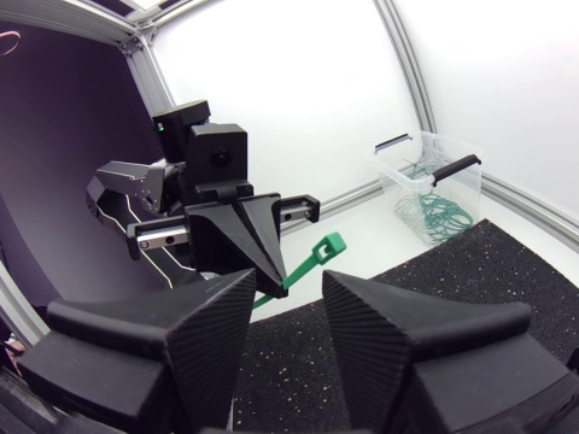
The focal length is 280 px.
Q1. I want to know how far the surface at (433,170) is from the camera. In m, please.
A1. Its depth is about 0.688m.

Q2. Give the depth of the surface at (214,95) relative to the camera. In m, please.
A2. Around 0.718m.

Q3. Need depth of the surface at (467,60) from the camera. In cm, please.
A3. Estimated at 47.0cm.

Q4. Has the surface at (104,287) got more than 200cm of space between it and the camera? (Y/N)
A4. N.

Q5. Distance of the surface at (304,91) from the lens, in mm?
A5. It's 732mm away.

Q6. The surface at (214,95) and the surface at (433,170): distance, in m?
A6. 0.663m or so.

